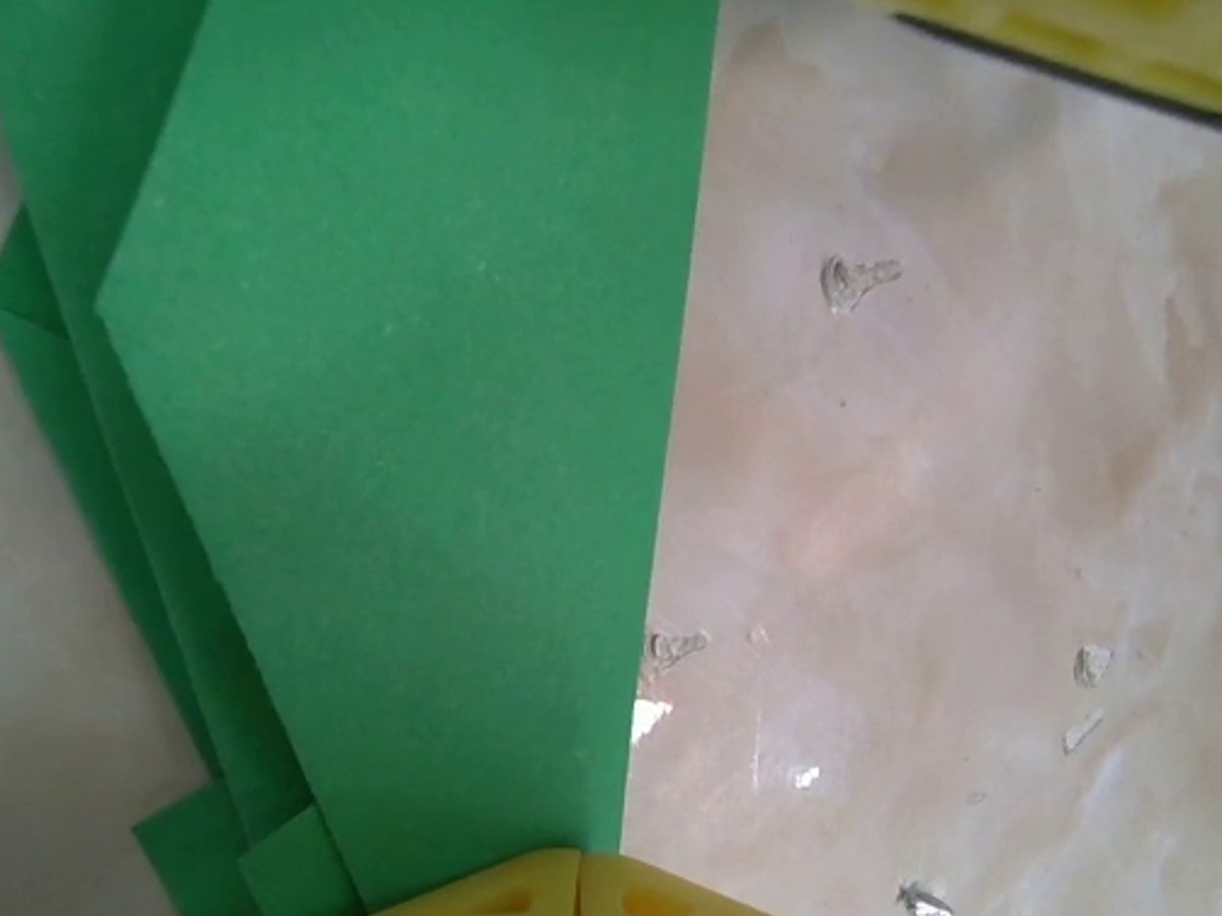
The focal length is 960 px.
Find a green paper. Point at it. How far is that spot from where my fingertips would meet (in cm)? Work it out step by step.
Where the fingertips would meet: at (578, 901), depth ≈ 9.4 cm
Green paper: at (399, 278), depth ≈ 7.8 cm
Forward = object depth - fingertip depth = 7.8 - 9.4 = -1.6 cm
Right of the fingertips ≈ -1.5 cm
Down from the fingertips ≈ -5.7 cm
Distance = √(forward² + right² + down²) = √((-1.6)² + (-1.5)² + (-5.7)²) = 6.1 cm
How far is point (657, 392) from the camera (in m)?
0.092
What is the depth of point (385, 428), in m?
0.078
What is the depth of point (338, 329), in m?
0.076
